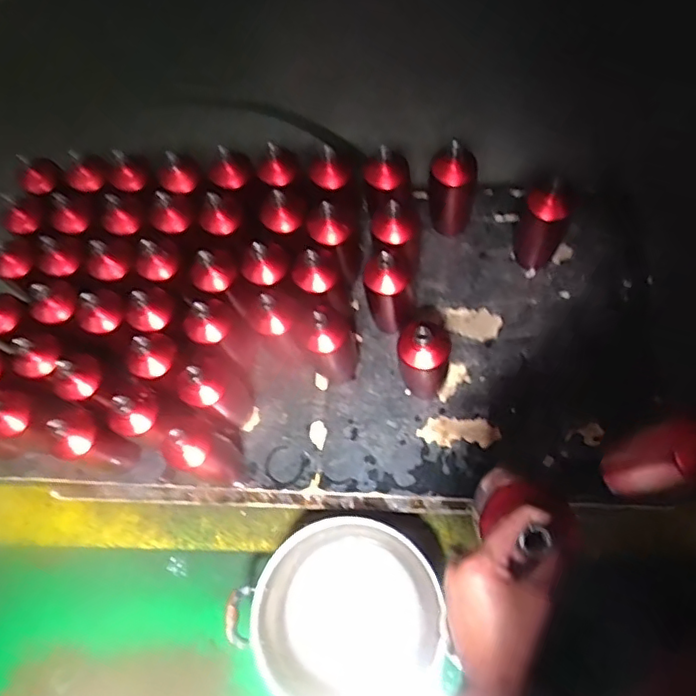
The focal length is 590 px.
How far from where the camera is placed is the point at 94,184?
1.11 m

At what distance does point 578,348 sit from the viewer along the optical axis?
1081 mm

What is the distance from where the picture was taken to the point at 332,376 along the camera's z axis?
1.03 meters

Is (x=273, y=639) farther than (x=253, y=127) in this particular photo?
No

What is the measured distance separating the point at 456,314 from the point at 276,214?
0.37 m

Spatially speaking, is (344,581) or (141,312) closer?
(141,312)

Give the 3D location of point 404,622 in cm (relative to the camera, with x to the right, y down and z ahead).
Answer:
(10.4, 50.3, 107.1)

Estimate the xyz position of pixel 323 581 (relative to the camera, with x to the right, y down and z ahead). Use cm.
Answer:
(-4.5, 43.1, 108.1)

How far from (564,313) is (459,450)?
1.088ft

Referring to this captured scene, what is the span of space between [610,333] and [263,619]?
2.719 ft

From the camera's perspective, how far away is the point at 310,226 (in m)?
1.03

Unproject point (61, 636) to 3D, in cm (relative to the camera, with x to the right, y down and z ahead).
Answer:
(-61.9, 62.4, 126.8)

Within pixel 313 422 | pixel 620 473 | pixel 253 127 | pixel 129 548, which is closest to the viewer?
pixel 620 473

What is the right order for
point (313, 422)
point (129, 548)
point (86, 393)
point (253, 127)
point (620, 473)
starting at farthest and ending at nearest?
point (253, 127) > point (129, 548) > point (313, 422) > point (86, 393) > point (620, 473)

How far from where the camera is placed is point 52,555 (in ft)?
4.35

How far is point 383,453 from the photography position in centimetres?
100.1

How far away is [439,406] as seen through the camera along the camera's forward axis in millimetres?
1022

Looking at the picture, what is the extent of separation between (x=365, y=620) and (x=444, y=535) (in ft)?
0.85

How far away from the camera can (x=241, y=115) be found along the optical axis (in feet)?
5.67

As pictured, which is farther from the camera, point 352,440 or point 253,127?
point 253,127

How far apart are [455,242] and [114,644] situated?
3.584 feet

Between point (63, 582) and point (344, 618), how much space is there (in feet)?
2.18

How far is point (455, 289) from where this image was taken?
1.14 metres
